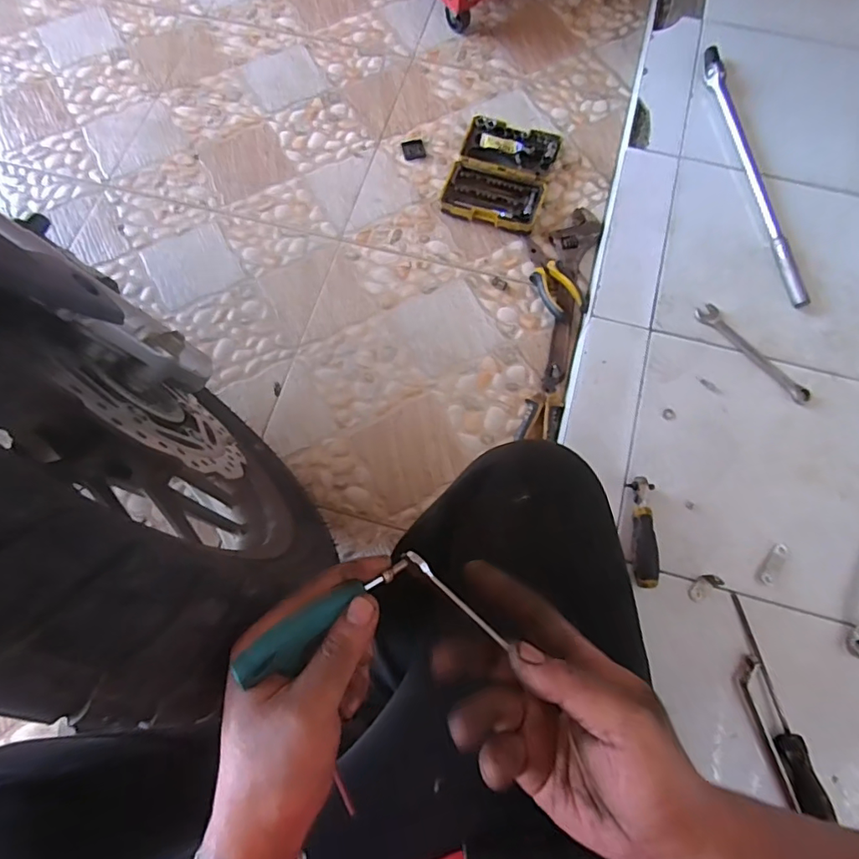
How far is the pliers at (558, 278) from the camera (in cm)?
78.0
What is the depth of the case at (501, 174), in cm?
83.8
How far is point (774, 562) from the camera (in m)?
0.59
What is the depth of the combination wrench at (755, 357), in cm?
68.4
